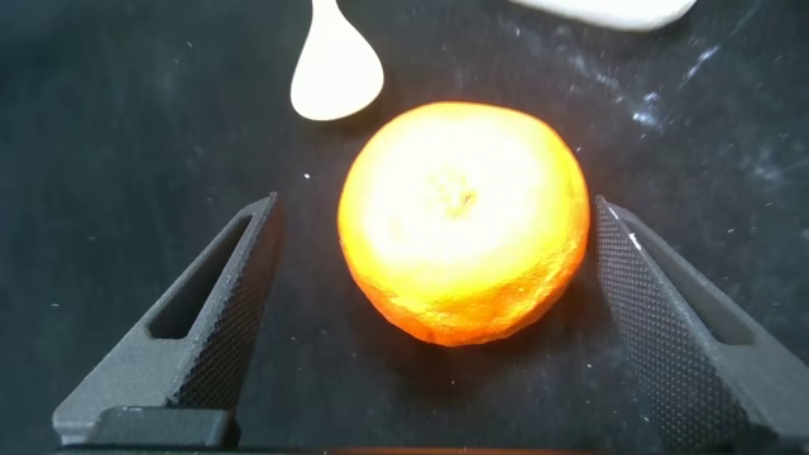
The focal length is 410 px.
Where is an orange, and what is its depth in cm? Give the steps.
Location: (462, 221)
Edges: (338, 223), (588, 223)
Apparent size = 588 - 338 = 250 px
Real size: about 6.9 cm
Distance = focal length * real size / apparent size = 410 * 6.9 / 250 = 11.3 cm
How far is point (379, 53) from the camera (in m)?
0.185
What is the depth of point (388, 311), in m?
0.114
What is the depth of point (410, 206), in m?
0.108
